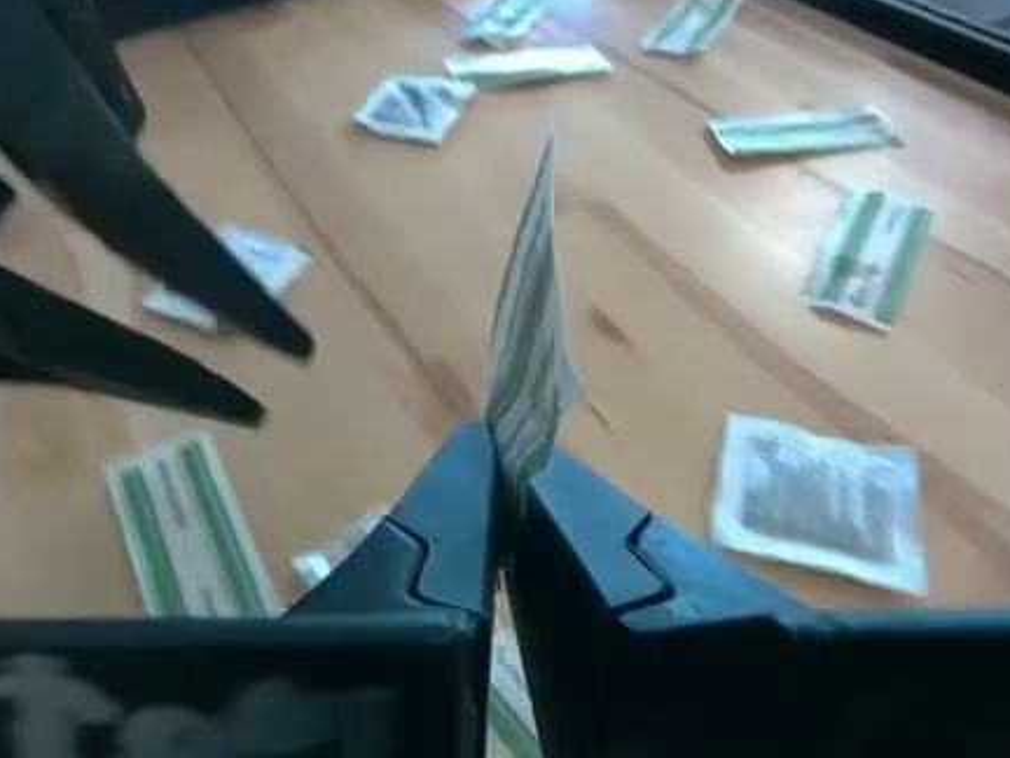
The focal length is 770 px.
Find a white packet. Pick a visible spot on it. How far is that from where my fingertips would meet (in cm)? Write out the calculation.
Where the fingertips would meet: at (512, 461), depth ≈ 10.9 cm
White packet: at (412, 104), depth ≈ 40.6 cm
Ahead = object depth - fingertip depth = 40.6 - 10.9 = 29.7 cm
Right of the fingertips ≈ -2.4 cm
Down from the fingertips ≈ -13.9 cm
Straight-line distance = √(ahead² + right² + down²) = √(29.7² + (-2.4)² + (-13.9)²) = 32.9 cm
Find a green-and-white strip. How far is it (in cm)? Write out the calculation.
Pixel: (190, 543)
Edges: (131, 562), (244, 520)
Apparent size = √((244 - 131)² + (562 - 520)²) = 121 px
Physical size ≈ 3.5 cm
Distance from the camera = focal length × physical size / apparent size = 770 × 3.5 / 121 = 22.3 cm
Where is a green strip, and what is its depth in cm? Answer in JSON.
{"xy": [905, 258], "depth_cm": 30.5}
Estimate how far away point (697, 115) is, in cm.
38.9
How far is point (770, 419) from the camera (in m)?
0.254
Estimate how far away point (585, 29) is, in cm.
46.4
